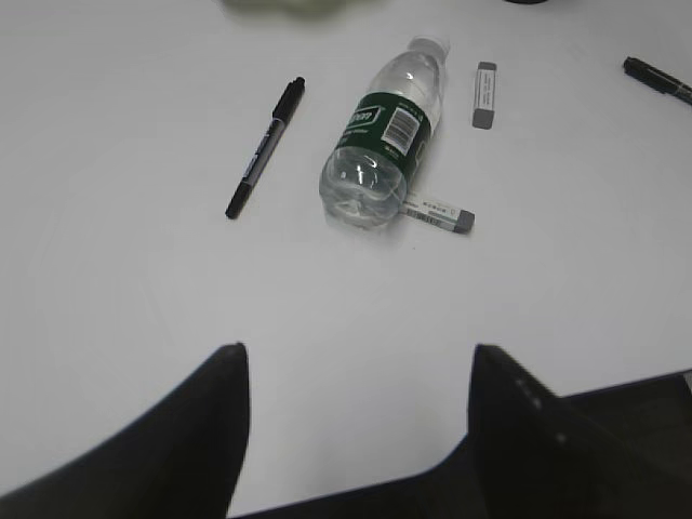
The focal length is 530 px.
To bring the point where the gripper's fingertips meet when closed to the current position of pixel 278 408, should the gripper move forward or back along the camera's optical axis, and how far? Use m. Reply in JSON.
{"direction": "forward", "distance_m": 0.201}

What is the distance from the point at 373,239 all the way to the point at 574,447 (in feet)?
0.992

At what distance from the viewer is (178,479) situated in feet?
0.253

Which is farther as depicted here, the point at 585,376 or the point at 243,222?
the point at 243,222

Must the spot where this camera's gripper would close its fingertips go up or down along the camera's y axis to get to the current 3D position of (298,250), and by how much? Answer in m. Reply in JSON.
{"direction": "up", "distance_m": 0.028}

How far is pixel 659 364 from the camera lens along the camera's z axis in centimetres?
34.0

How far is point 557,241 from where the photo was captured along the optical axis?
38.2 cm

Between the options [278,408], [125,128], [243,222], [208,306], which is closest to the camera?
[278,408]

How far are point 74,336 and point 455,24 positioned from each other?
1.327 ft

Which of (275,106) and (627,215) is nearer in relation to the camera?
(627,215)

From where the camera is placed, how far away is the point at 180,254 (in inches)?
14.52

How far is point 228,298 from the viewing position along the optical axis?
13.93 inches

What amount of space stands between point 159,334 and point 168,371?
2.5 centimetres

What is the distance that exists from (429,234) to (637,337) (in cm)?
14.9

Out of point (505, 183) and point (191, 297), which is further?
point (505, 183)

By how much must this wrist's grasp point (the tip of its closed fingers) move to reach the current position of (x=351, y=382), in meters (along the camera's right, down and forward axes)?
(0.001, 0.052, 0.209)

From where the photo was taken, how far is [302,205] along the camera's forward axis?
391mm

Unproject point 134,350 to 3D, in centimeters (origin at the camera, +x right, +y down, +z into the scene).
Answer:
(-13.2, 6.9, 33.6)

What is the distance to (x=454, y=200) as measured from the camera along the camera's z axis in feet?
1.301

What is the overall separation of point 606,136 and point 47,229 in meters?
0.428

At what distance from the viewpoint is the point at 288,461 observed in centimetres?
30.7

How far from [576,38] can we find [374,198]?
0.915ft

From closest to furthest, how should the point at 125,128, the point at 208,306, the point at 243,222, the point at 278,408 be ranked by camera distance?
the point at 278,408 → the point at 208,306 → the point at 243,222 → the point at 125,128

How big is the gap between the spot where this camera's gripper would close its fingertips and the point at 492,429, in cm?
3.1

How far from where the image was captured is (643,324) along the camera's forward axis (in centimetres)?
35.3

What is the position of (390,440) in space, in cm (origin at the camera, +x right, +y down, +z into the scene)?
(2.6, 11.7, 31.3)

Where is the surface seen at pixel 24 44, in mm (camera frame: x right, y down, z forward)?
(-278, -169, 463)
